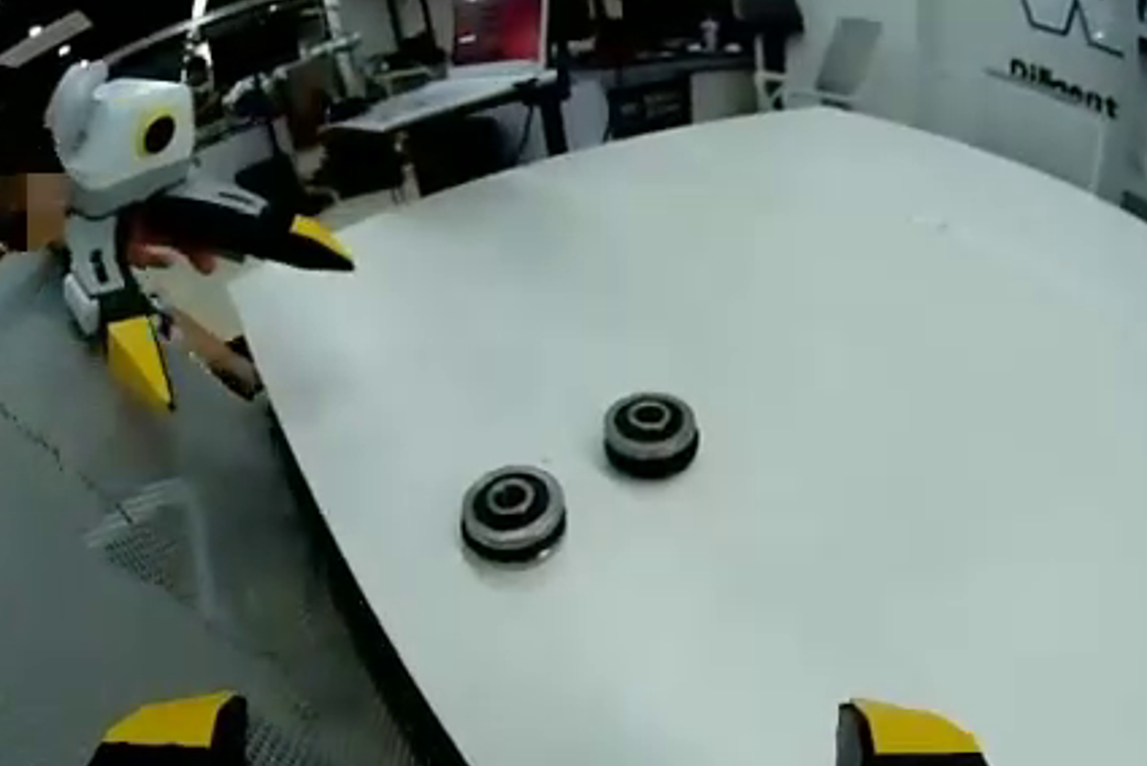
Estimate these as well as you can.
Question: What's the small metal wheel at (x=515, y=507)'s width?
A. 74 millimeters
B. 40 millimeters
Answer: B

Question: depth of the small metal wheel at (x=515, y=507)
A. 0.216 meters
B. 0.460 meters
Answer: A

